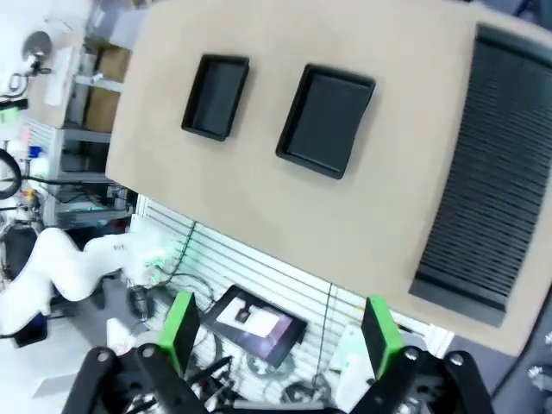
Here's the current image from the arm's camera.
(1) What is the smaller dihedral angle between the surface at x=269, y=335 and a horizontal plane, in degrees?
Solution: 59°
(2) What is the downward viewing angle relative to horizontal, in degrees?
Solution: 62°
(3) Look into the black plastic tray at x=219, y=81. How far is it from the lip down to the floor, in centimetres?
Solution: 3 cm
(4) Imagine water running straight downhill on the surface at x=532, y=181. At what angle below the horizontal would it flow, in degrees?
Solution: 2°
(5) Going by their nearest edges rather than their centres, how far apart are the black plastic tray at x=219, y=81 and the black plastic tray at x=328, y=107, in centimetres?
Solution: 12 cm
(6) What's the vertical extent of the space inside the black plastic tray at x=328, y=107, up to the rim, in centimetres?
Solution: 3 cm
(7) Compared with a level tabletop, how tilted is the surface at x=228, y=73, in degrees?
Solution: 1°
